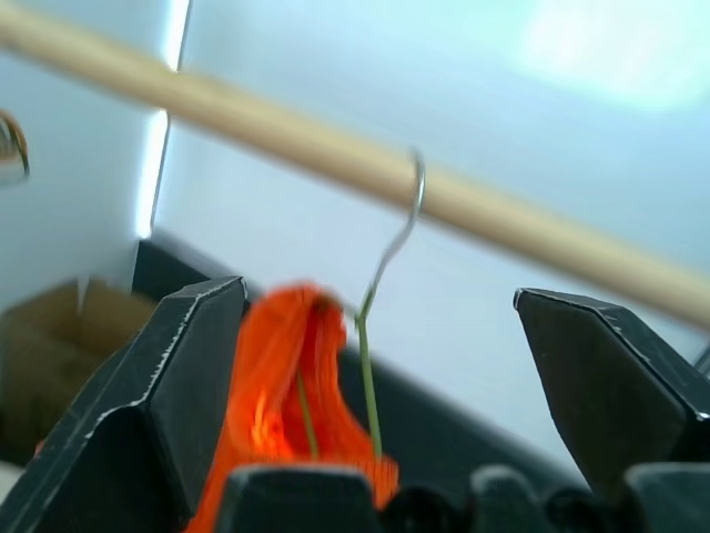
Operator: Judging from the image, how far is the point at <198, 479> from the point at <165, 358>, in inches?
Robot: Roughly 0.9 in
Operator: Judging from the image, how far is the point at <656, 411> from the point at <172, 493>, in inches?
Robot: Roughly 2.8 in
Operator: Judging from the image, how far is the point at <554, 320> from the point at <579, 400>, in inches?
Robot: Roughly 0.7 in
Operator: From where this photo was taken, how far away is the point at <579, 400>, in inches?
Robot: Roughly 3.1 in
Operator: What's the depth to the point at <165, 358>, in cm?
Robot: Roughly 6.4 cm
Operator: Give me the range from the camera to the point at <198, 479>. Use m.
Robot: Roughly 0.071 m
